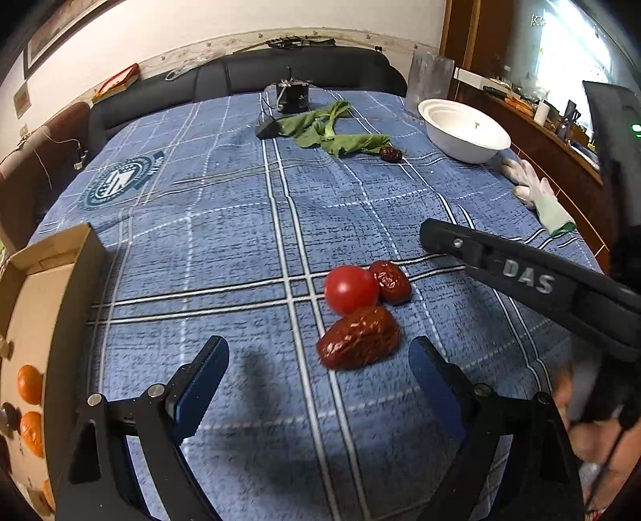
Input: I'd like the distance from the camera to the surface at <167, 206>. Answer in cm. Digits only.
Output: 18.7
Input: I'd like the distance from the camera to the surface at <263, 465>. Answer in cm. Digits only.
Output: 9.2
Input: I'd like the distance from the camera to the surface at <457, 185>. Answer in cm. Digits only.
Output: 23.4
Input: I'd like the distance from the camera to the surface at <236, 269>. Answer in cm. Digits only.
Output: 16.4
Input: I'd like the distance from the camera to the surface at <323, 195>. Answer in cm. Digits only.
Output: 21.3
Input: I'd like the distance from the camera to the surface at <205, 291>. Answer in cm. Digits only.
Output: 15.2
